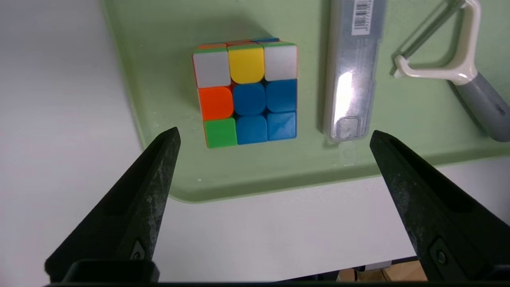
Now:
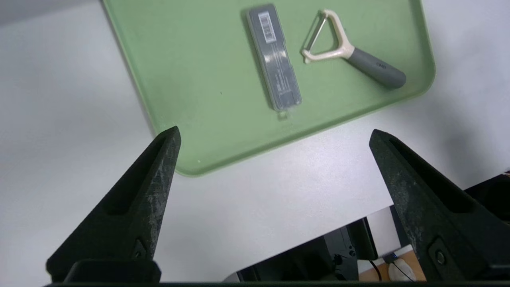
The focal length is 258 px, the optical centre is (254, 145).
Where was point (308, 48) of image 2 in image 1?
[407, 55]
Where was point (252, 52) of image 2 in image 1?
[321, 40]
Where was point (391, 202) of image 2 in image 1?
hidden
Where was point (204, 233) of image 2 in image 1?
[189, 260]
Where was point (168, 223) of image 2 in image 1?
hidden
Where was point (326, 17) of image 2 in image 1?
[460, 8]
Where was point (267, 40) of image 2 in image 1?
[353, 30]
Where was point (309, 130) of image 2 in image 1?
[359, 169]
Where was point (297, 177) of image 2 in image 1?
[321, 219]
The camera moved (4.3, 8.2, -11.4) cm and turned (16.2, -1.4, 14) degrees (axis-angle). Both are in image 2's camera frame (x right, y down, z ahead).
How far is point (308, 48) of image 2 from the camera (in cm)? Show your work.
Same point in image 1: (407, 55)
Lens distortion: small
Without the rotation = (407, 55) rotated by (-16.2, 1.4, -14) degrees = (388, 98)
Disparity in x = 388 - 308 = 80 px
Pixels from centre = 388 - 254 = 134 px
Depth = (focal length × move right - pixels from centre × move ahead) / disparity = (258 × 4.3 - 134 × (-11.4)) / 80 = (1109.4 - (-1527.6)) / 80 = 2637 / 80 = 33.0 cm
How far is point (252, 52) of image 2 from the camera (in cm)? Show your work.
Same point in image 1: (321, 40)
Lens distortion: small
Without the rotation = (321, 40) rotated by (-16.2, 1.4, -14) degrees = (305, 105)
Disparity in x = 305 - 252 = 53 px
Pixels from centre = 305 - 254 = 51 px
Depth = (focal length × move right - pixels from centre × move ahead) / disparity = (258 × 4.3 - 51 × (-11.4)) / 53 = (1109.4 - (-581.4)) / 53 = 1690.8 / 53 = 31.9 cm
